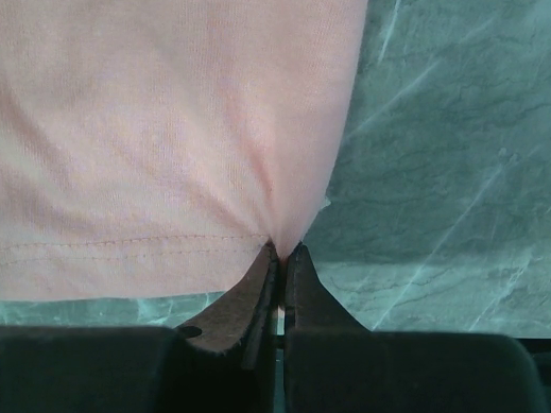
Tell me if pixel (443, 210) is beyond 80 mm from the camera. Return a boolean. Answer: true
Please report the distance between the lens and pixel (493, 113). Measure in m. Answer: 0.113 m
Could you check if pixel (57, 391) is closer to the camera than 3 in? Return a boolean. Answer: true
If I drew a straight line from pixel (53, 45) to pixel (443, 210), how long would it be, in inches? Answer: 4.9 in
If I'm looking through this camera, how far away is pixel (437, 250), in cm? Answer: 14.6 cm
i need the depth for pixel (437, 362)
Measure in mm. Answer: 31 mm
